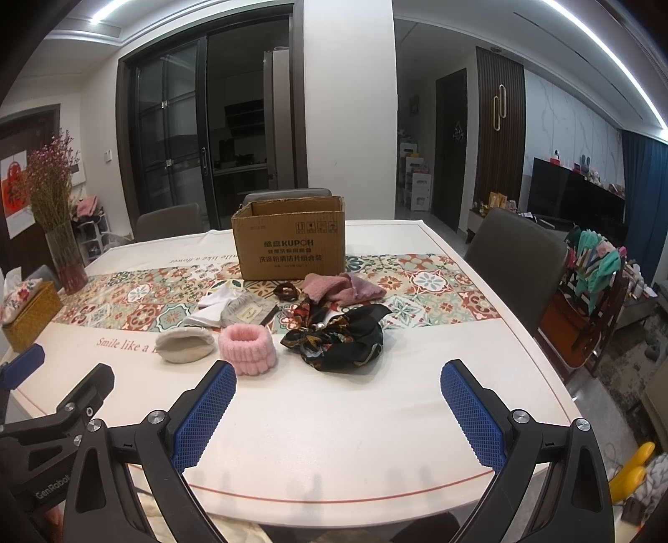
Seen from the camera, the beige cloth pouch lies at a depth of 35.3 centimeters.
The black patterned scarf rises 5.5 centimeters from the work surface.
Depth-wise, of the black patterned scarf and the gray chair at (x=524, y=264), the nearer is the black patterned scarf.
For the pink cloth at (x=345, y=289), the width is 6.2 centimeters.
